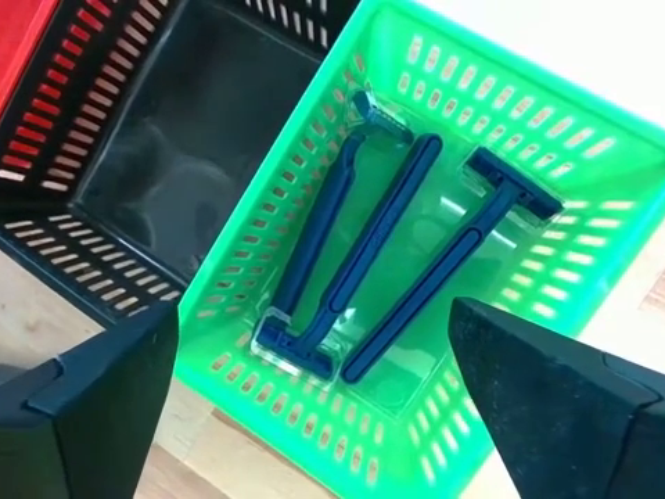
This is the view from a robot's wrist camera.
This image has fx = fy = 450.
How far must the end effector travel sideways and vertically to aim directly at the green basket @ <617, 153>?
right 0.098 meters, then up 0.034 meters
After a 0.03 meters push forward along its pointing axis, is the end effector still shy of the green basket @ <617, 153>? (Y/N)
Y
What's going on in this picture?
A gripper's two dark fingers are poised over a green plastic basket holding three dark blue disposable razors, with a black basket and a bit of something red next to it.
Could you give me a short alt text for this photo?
Three dark blue razors lie in a bright green plastic basket beside an empty black one.
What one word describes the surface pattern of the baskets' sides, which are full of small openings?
Slotted
